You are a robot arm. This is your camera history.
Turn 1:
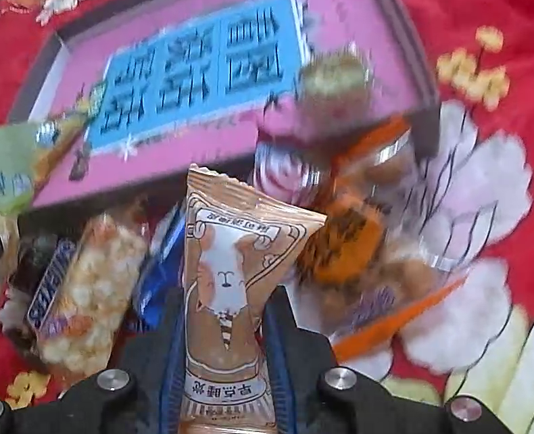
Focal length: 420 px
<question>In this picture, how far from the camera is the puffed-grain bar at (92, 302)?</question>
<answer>approximately 176 millimetres</answer>
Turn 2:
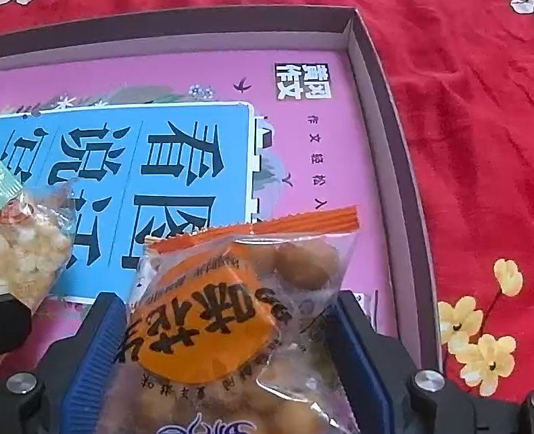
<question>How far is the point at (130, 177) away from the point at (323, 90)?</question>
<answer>approximately 112 millimetres</answer>
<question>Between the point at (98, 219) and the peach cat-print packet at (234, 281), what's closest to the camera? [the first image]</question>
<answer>the peach cat-print packet at (234, 281)</answer>
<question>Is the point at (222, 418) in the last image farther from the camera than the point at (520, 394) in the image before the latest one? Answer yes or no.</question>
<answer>no</answer>
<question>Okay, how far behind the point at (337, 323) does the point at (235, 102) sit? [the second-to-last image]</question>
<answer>approximately 83 millimetres</answer>
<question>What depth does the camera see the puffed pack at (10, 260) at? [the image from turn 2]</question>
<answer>approximately 128 millimetres</answer>
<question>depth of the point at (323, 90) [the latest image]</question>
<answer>approximately 217 millimetres</answer>
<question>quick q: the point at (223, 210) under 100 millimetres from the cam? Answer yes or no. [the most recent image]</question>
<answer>no</answer>
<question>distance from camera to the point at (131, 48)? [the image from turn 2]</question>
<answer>approximately 234 millimetres</answer>
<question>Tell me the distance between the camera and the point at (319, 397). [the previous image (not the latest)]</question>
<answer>approximately 79 millimetres</answer>
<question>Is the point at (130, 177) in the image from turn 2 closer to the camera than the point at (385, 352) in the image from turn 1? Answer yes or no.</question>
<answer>no</answer>
